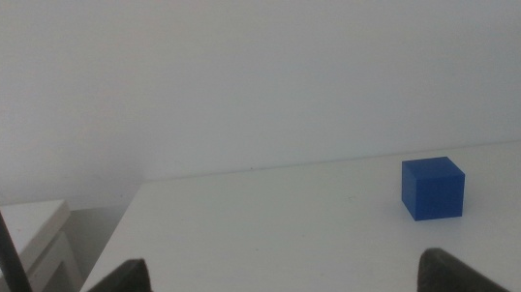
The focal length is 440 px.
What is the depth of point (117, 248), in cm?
50.0
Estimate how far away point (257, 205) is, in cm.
55.5
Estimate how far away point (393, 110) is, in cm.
61.9
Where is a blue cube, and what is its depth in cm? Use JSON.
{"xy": [433, 189], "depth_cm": 46.1}
